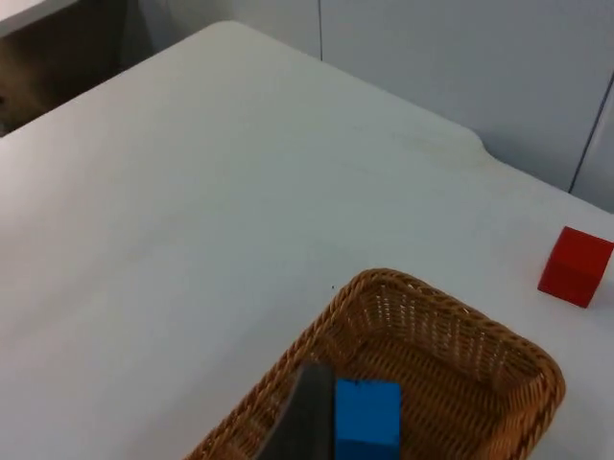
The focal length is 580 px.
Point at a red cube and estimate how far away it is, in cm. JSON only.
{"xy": [574, 266], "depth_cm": 54.7}
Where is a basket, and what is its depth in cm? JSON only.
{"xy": [403, 288], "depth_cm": 51.9}
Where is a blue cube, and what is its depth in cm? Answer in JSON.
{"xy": [366, 416], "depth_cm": 43.8}
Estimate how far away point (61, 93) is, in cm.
129.6
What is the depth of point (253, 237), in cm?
65.8
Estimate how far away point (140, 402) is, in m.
0.531
